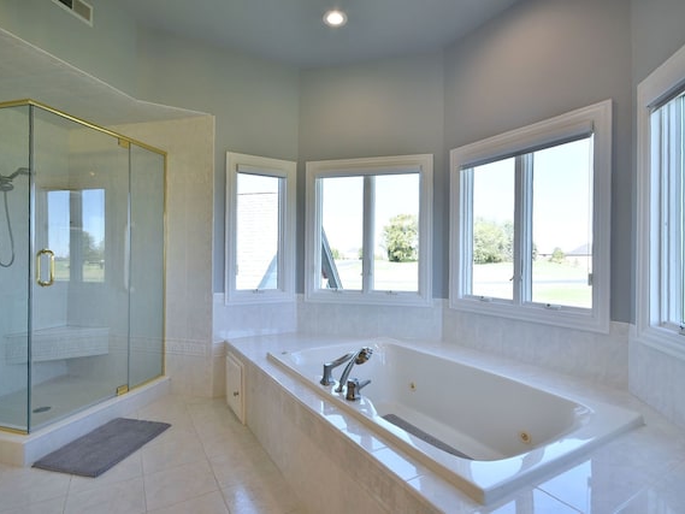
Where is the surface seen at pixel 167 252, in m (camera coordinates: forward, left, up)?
(3.07, 1.45, 0.04)

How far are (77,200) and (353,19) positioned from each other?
2.55 meters

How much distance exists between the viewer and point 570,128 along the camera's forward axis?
2098mm

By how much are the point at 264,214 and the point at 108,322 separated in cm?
153

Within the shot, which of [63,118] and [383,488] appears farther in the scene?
[63,118]

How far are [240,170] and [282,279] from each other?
0.99 meters

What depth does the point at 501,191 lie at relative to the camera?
102 inches

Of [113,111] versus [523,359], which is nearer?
[523,359]

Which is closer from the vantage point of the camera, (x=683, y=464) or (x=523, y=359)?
(x=683, y=464)

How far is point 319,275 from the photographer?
3.26 m

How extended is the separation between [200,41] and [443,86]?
196 centimetres

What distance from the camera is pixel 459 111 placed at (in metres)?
2.82

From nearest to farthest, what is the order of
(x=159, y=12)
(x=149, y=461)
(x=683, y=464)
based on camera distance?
(x=683, y=464)
(x=149, y=461)
(x=159, y=12)

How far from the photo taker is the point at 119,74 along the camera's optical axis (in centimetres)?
256

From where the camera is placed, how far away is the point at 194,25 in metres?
2.72

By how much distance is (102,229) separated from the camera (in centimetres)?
303

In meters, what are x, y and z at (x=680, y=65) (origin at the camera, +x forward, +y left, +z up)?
(1.45, -1.32, 0.74)

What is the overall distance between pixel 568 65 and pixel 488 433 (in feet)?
6.99

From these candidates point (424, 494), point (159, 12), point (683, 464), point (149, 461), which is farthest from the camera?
point (159, 12)

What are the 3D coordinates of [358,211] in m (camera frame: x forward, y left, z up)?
(3.19, -0.13, 0.39)

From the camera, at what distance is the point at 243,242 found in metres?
3.11

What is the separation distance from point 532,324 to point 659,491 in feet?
4.32

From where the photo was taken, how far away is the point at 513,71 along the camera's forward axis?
2433 mm
